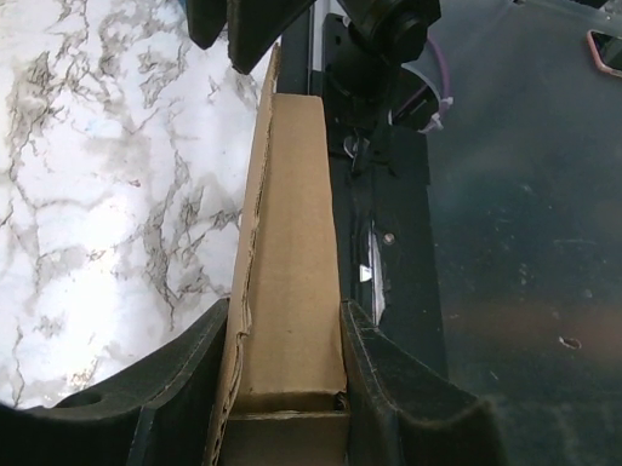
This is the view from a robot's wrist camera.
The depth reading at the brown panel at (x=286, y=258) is 15 cm.
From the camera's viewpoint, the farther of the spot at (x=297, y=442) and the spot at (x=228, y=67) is the spot at (x=228, y=67).
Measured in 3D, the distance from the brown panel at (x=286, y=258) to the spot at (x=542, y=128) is 53 cm.
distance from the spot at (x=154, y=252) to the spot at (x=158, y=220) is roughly 3 cm
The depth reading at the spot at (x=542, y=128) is 57 cm.
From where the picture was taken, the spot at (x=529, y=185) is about 52 cm away.
